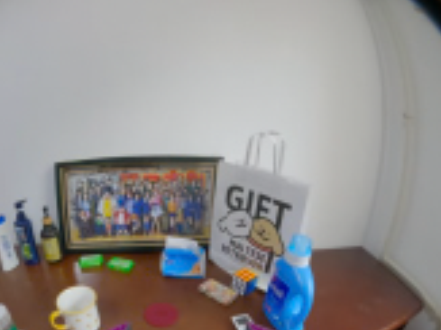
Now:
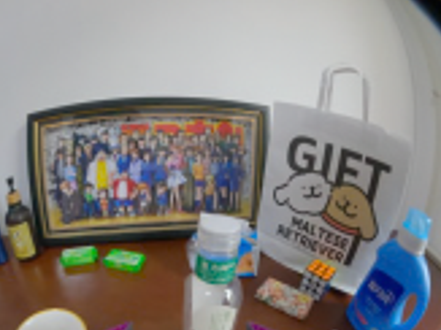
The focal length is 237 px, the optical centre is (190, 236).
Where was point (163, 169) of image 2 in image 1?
[148, 205]
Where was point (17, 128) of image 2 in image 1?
[45, 170]
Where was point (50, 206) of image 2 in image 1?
[71, 227]
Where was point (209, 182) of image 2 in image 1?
[179, 213]
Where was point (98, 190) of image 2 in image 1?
[105, 218]
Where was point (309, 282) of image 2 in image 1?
[236, 283]
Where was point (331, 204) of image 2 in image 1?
[253, 231]
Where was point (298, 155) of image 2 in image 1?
[232, 198]
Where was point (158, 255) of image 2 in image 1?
[143, 262]
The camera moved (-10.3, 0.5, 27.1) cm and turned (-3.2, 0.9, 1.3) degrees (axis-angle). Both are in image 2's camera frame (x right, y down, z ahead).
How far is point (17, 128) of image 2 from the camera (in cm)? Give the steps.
In image 1: (45, 170)
Lens distortion: too large to triangulate
Depth ≈ 45.4 cm
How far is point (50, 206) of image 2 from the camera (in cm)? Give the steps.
In image 1: (71, 227)
Lens distortion: too large to triangulate
Depth ≈ 50.8 cm
